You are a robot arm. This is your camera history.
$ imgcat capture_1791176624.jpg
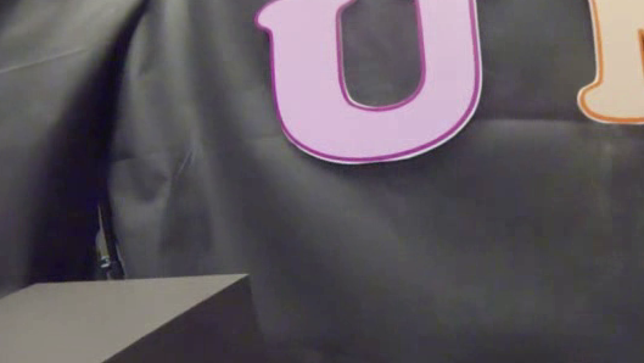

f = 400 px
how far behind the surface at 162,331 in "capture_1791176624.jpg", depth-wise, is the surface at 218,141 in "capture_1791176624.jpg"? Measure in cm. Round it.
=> 35
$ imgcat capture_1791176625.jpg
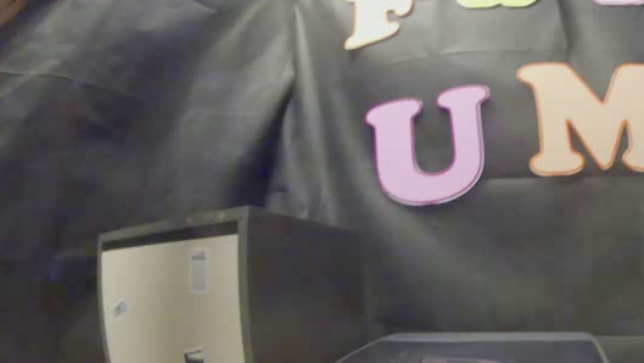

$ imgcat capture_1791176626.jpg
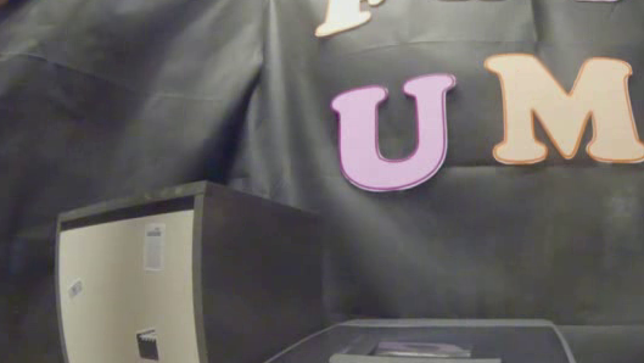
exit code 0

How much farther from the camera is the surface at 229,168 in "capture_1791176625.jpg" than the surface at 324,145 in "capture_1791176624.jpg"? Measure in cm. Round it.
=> 48
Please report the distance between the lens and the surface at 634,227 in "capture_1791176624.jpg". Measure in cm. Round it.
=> 34
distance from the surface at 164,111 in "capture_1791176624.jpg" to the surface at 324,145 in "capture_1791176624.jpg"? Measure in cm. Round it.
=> 28
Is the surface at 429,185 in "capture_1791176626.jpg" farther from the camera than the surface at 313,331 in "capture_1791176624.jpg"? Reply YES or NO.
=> YES
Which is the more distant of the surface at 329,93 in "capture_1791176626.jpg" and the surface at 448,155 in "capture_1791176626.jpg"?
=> surface at 329,93 in "capture_1791176626.jpg"
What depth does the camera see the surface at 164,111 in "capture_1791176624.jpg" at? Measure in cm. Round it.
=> 57
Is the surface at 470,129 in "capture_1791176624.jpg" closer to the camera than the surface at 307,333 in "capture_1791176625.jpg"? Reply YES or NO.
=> YES
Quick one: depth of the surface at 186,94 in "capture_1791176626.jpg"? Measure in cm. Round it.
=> 94
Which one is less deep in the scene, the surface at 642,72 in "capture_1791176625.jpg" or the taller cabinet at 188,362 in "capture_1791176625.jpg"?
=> taller cabinet at 188,362 in "capture_1791176625.jpg"
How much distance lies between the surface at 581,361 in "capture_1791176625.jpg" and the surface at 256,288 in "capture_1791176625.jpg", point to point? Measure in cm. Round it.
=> 41
